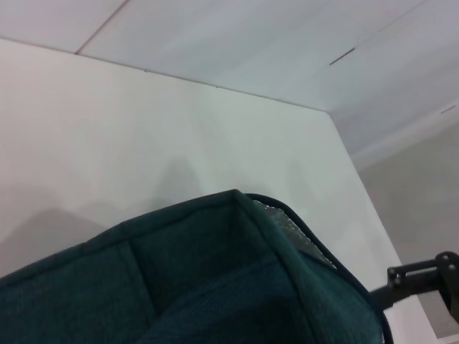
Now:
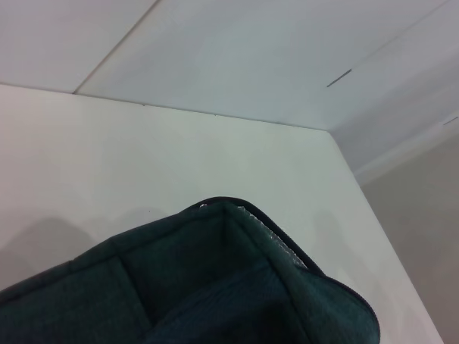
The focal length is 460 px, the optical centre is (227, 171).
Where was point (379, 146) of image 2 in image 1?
[377, 132]
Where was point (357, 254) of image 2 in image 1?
[350, 234]
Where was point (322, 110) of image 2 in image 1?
[323, 89]
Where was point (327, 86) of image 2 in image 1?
[330, 64]
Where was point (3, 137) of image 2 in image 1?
[4, 92]
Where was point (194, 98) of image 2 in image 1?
[196, 68]
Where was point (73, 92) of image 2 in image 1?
[75, 53]
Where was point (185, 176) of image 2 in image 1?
[185, 145]
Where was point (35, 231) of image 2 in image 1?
[35, 187]
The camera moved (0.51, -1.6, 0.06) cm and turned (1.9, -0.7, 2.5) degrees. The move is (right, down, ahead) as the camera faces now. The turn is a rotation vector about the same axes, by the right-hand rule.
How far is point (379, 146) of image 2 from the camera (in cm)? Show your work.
In image 1: (377, 132)
Lens distortion: small
Corrected for the turn = (377, 132) rotated by (-1.9, 0.7, -2.5) degrees = (381, 141)
Shift in y = 141 − 146 = -5 px, too small to triangulate
Depth by eye ≈ 123.0 cm
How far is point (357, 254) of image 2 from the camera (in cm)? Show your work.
In image 1: (350, 234)
Lens distortion: small
Corrected for the turn = (350, 234) rotated by (-1.9, 0.7, -2.5) degrees = (360, 244)
Shift in y = 244 − 254 = -10 px
Pixels from centre = 244 − 171 = 73 px
Depth = (focal length × move down − pixels from centre × move ahead) / shift = (460 × (-1.6) − 73 × 0.06) / (-10) = (-736 − 4.38) / (-10) = -740.38 / (-10) = 74.0 cm
